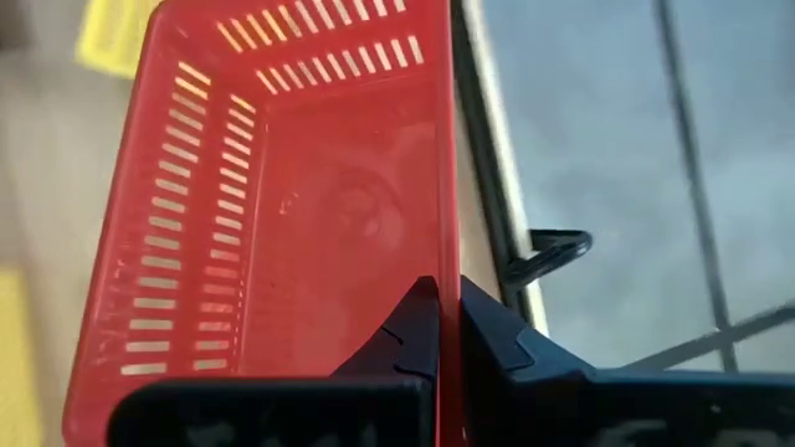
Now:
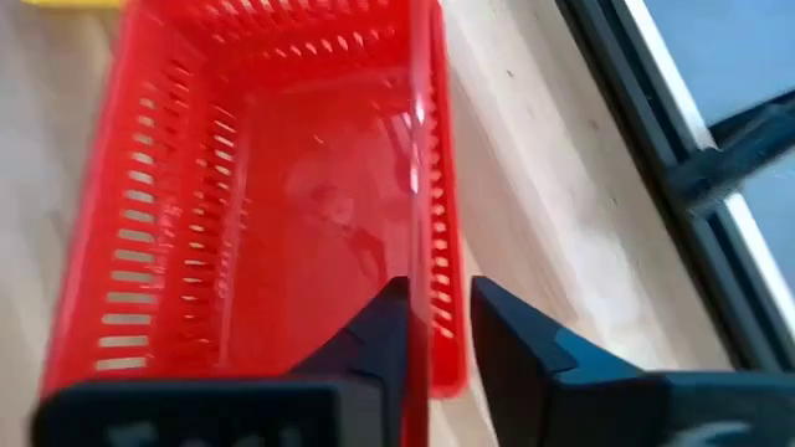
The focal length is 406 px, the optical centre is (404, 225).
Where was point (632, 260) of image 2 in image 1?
hidden
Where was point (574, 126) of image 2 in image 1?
[464, 228]
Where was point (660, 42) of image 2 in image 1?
[517, 192]
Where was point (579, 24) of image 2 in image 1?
[479, 171]
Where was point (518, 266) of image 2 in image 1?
hidden
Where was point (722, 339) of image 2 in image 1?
hidden
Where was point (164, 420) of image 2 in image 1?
on the gripper
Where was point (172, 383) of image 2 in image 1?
on the gripper
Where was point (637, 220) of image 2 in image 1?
[485, 285]
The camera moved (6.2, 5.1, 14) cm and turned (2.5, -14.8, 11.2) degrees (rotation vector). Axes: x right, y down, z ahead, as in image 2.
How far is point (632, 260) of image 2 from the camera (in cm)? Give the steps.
Match in image 1: hidden, so can't triangulate
Estimated depth: about 20.7 cm
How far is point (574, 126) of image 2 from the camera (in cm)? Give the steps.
Match in image 1: (464, 228)
Lens distortion: small
Without the rotation = (464, 228) rotated by (-2.5, 14.8, -11.2) degrees = (579, 223)
Shift in y = 223 - 126 = 97 px
Pixels from centre = 223 - 225 = -2 px
Depth = (focal length * move down - pixels from centre * move ahead) / shift = (406 * 5.1 - (-2) * 14) / 97 = (2070.6 - (-28)) / 97 = 2098.6 / 97 = 21.6 cm
